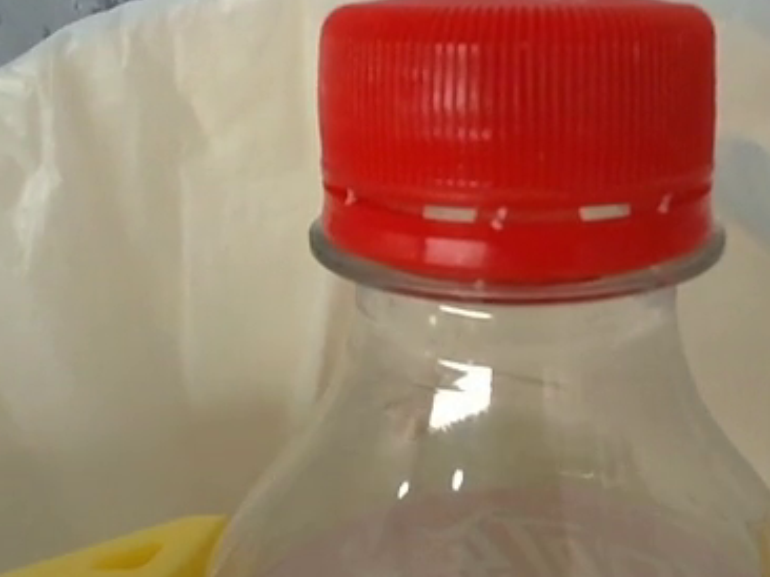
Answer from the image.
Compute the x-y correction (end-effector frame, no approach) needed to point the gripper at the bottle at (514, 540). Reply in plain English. For a straight-on approach to the bottle at (514, 540), shift the end effector 0.000 meters to the right and 0.019 meters up.
